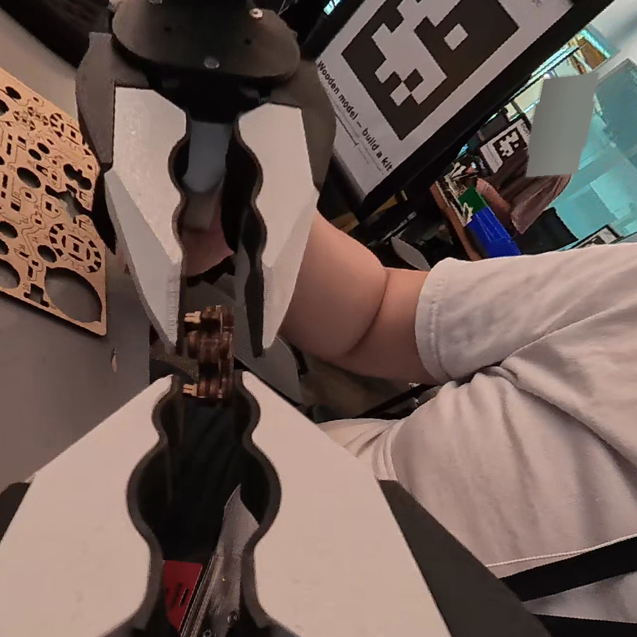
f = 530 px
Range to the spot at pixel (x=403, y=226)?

Roughly 3156 millimeters from the viewpoint.

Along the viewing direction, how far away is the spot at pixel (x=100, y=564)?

Around 68 millimeters.

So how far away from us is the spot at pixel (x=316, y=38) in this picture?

About 811 millimeters.

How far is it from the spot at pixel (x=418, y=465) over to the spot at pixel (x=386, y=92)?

approx 545 millimeters

